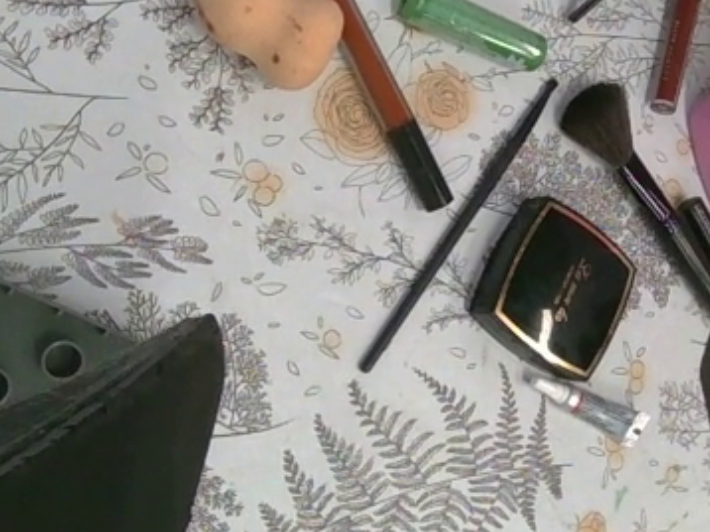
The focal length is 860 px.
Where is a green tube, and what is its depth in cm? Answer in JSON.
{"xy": [433, 10], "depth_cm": 35.6}
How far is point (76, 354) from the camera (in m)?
0.281
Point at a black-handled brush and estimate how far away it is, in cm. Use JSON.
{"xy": [597, 112], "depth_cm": 40.2}
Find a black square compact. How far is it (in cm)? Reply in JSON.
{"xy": [550, 294], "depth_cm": 37.4}
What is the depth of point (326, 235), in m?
0.341
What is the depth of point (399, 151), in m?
0.353
